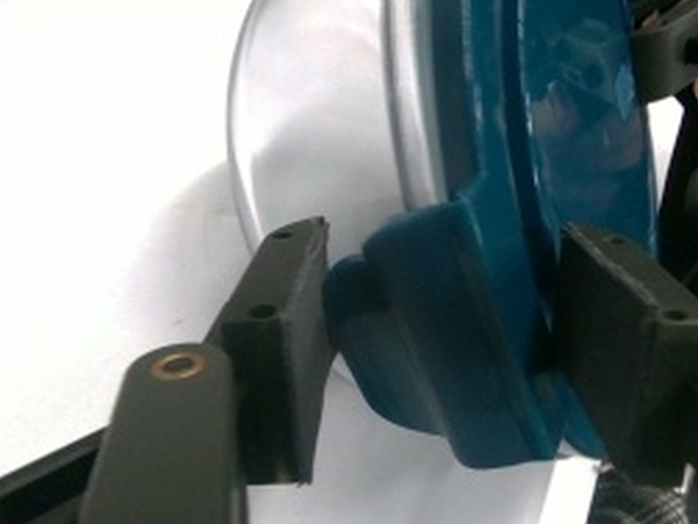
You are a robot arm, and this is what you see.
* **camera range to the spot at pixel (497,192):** 9 cm
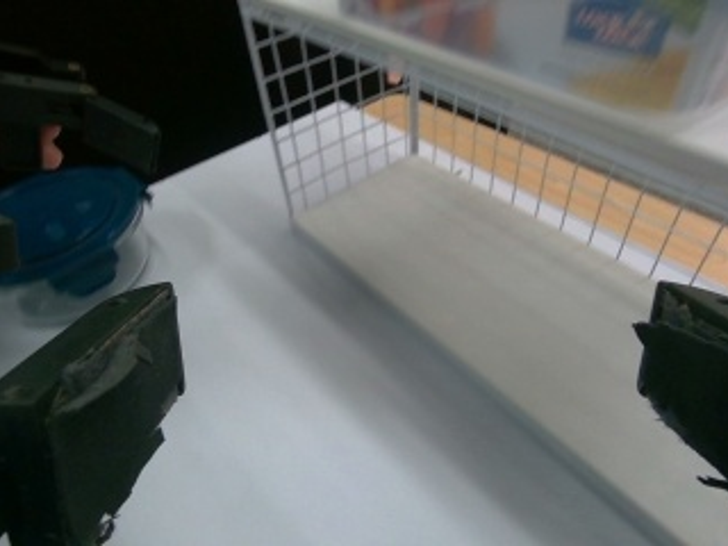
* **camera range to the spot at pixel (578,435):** 28 cm
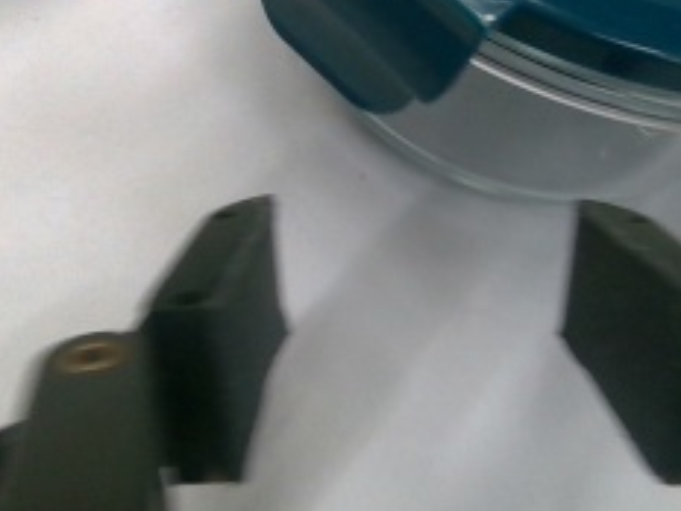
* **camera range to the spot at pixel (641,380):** 8 cm
